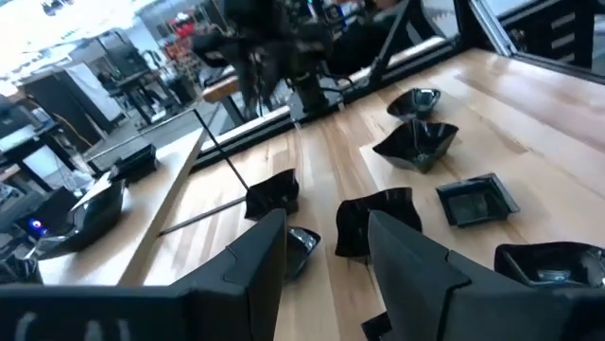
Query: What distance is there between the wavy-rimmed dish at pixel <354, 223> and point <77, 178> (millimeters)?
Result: 4265
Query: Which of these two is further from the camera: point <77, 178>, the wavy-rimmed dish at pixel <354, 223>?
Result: point <77, 178>
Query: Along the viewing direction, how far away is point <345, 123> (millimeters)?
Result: 643
